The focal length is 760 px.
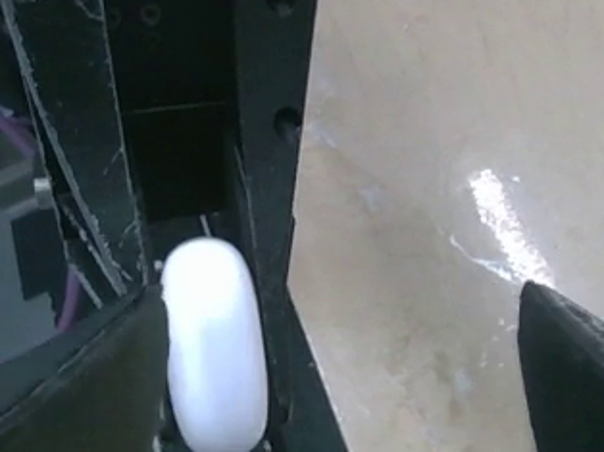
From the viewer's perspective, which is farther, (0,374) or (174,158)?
(174,158)

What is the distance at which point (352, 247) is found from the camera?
47.1cm

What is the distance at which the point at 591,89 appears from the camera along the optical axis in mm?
472

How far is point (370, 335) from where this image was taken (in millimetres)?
445

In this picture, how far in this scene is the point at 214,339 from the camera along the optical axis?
17.4 cm

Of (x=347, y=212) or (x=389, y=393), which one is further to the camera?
(x=347, y=212)

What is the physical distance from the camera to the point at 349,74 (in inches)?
20.87

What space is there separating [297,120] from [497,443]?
267 millimetres

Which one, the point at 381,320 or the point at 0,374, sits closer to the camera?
the point at 0,374

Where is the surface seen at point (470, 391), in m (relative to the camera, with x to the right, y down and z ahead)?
(0.093, 0.091, 0.414)

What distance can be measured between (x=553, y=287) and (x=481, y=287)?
0.132 feet

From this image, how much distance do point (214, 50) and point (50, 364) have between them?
12.4cm

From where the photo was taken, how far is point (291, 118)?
0.20 metres

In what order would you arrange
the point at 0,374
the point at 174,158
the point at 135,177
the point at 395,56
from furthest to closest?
the point at 395,56 → the point at 174,158 → the point at 135,177 → the point at 0,374

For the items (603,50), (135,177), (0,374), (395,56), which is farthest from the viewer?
(395,56)

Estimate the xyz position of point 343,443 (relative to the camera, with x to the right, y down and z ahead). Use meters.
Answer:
(0.023, 0.120, 0.422)

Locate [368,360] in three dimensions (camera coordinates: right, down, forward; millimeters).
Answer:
(39, 77, 438)

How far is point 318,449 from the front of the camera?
0.42 metres

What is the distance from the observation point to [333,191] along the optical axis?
493 mm

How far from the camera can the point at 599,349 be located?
0.10m

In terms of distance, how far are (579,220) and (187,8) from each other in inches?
12.41

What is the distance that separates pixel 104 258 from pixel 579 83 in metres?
0.38

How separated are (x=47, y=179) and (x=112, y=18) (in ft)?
0.21
